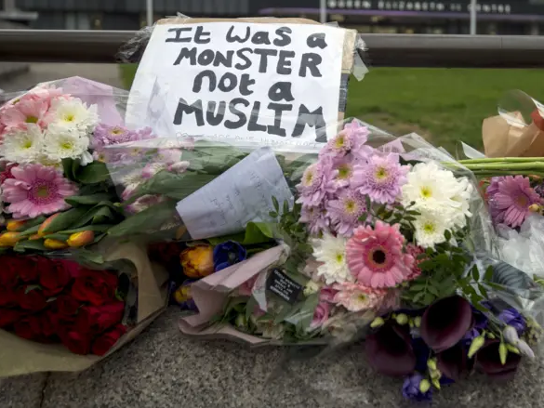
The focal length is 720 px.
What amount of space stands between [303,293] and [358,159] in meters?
0.28

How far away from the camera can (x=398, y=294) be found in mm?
1306

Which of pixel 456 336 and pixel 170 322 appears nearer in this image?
pixel 456 336

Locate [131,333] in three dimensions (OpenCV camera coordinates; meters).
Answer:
(-0.28, 0.26, 1.45)

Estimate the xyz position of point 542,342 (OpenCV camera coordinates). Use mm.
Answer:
(494, 253, 1307)

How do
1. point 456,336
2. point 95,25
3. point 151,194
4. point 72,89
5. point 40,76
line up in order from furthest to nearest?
point 95,25
point 40,76
point 72,89
point 151,194
point 456,336

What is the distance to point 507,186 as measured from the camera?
166 centimetres

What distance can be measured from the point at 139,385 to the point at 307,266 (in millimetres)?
405

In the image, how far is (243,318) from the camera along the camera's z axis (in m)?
1.40

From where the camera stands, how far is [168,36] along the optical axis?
2.01 m

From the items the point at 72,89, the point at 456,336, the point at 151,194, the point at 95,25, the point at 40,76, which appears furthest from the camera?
the point at 95,25

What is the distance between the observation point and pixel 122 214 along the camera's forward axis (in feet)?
4.97

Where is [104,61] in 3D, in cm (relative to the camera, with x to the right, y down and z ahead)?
(-57, -48, 243)

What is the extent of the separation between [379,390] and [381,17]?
505 centimetres

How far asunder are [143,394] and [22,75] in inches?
92.2

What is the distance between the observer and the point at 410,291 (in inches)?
51.1

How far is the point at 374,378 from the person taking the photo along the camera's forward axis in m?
1.32

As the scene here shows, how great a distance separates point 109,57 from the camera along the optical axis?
2.40 metres

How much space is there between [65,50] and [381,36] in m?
1.07

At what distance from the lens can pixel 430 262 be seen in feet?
4.19

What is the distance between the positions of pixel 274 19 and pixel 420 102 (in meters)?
3.60

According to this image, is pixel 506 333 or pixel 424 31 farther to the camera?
pixel 424 31
